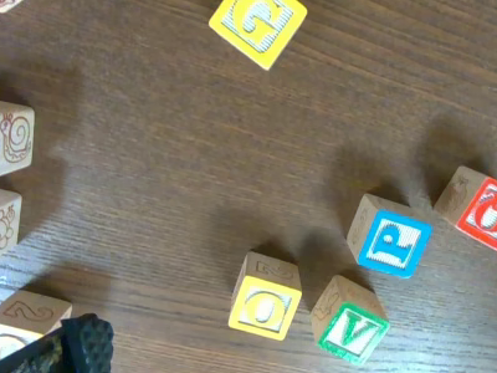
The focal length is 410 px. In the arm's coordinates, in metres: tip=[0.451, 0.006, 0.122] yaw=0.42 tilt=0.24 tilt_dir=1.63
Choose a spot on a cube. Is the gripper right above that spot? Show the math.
Cube: at (257, 18)
Spot straight below the gripper: (287, 200)
Error right in the picture ≈ -0.014 m
Error up in the picture ≈ 0.087 m
Picture right, in the arm's axes = (cos(yaw), sin(yaw)) = (cos(0.42), sin(0.42)) = (0.913, 0.408)
Picture up, in the arm's axes = (-sin(yaw), cos(yaw)) = (-0.408, 0.913)
Move = error right × picture right + error up × picture up = -0.014 × (0.913, 0.408) + 0.087 × (-0.408, 0.913) = (-0.048, 0.074) m
Target = tip + move = (0.451, 0.006) + (-0.048, 0.074) = (0.403, 0.080) m
Distance to move = √((-0.048)² + 0.074²) = 0.088 m
Lined up (within 0.02 m)? 0.088 ≥ 0.02, so no
